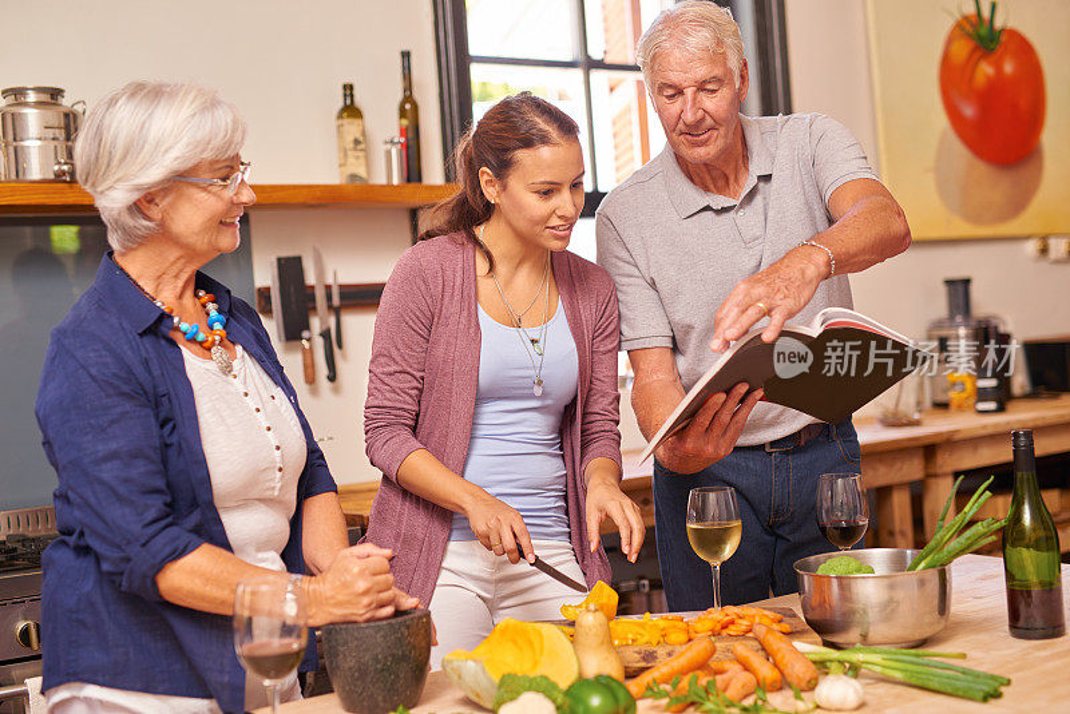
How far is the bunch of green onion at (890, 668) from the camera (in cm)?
117.0
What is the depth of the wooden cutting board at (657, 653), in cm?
131.0
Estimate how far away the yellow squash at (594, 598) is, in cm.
139.0
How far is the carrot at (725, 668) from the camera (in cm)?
122.5
